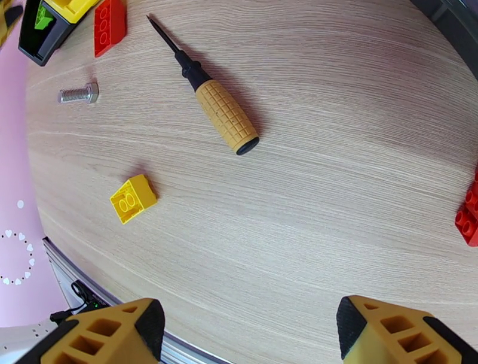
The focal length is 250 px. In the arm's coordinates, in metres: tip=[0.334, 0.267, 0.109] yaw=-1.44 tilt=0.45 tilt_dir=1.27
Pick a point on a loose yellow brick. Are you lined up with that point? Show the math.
Loose yellow brick: at (132, 198)
Spot straight below the gripper: (306, 219)
Gap right in the picture ≈ -0.161 m
Gap up in the picture ≈ -0.001 m
Picture right, in the arm's axes = (cos(yaw), sin(yaw)) = (cos(-1.44), sin(-1.44)) = (0.130, -0.991)
Picture up, in the arm's axes = (-sin(yaw), cos(yaw)) = (0.991, 0.130)
Move = gap right * picture right + gap up * picture up = -0.161 * (0.130, -0.991) + (-0.001) * (0.991, 0.130) = (-0.022, 0.159) m
Goal = tip + move = (0.334, 0.267) + (-0.022, 0.159) = (0.312, 0.426) m
Distance to move = sqrt((-0.022)^2 + 0.159^2) = 0.161 m
Lined up (within 0.02 m)? 0.161 >= 0.02, so no
